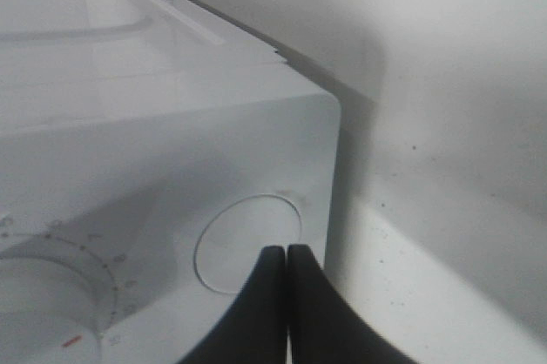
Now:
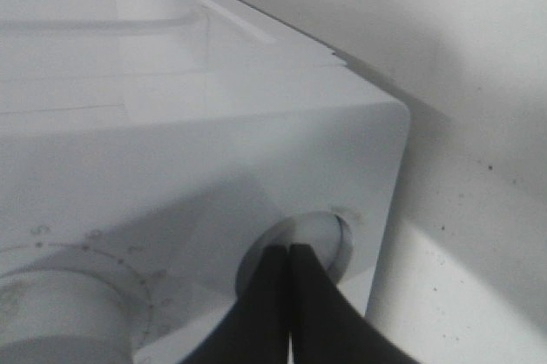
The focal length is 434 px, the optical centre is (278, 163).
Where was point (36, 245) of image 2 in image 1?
[2, 235]
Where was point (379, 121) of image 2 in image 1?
[313, 111]
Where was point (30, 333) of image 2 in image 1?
[1, 311]
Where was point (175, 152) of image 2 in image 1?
[125, 147]
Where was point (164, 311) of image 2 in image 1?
[127, 292]
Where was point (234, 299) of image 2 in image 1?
[195, 278]
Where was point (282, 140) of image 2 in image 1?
[225, 132]
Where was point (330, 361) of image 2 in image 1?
on the gripper
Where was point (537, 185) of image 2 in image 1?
[450, 160]
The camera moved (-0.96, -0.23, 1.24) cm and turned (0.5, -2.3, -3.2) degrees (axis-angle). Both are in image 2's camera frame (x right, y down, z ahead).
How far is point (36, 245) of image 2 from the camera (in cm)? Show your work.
In image 1: (2, 235)
Lens distortion: small
Without the rotation = (2, 235) rotated by (-0.5, 2.3, 3.2) degrees = (22, 222)
Parallax in y = 222 - 245 = -23 px
Pixels from centre = 222 - 163 = 59 px
Depth = (focal length · move down - pixels from centre · move ahead) / parallax = (434 · (-0.23) - 59 · 1.24) / (-23) = (-99.82 - 73.16) / (-23) = -172.98 / (-23) = 7.5 cm
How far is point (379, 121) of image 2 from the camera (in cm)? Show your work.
In image 1: (313, 111)
Lens distortion: small
Without the rotation = (313, 111) rotated by (-0.5, 2.3, 3.2) degrees = (333, 117)
Parallax in x = 333 - 379 = -46 px
Pixels from centre = 333 - 278 = 55 px
Depth = (focal length · move right - pixels from centre · move ahead) / parallax = (434 · (-0.96) - 55 · 1.24) / (-46) = (-416.64 - 68.2) / (-46) = -484.84 / (-46) = 10.5 cm
